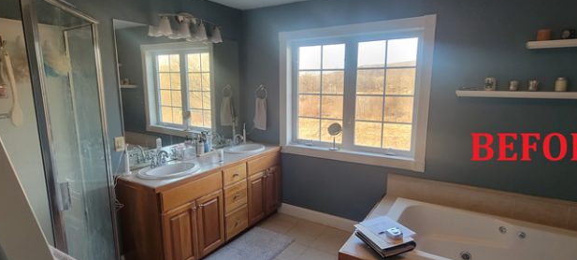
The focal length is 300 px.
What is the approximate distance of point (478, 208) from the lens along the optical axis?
239cm

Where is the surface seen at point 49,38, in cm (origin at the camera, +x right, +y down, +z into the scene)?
(-124, -47, 155)

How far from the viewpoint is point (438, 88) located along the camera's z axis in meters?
2.49

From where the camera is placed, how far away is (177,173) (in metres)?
2.35

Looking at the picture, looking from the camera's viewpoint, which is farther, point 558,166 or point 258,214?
point 258,214

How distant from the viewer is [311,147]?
3230mm

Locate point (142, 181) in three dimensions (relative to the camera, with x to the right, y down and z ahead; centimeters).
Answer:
(-105, 37, 213)

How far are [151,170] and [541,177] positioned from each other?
3.02m

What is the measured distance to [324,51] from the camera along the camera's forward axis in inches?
121

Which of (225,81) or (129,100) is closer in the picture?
(129,100)

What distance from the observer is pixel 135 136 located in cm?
247

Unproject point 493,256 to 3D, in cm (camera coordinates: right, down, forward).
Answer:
(153, 95, 220)

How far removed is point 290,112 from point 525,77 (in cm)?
207

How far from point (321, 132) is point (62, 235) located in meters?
2.34

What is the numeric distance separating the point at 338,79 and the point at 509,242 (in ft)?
6.43

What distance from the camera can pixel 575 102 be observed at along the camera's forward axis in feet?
6.70

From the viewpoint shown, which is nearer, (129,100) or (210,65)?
(129,100)

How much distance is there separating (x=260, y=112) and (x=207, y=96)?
618 mm

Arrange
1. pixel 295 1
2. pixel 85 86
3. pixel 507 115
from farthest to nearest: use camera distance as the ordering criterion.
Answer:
pixel 295 1, pixel 507 115, pixel 85 86

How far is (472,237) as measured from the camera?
7.62 feet

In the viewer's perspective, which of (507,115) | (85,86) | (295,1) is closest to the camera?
(85,86)

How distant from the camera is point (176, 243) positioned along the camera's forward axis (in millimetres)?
2234

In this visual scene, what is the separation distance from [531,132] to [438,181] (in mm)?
764
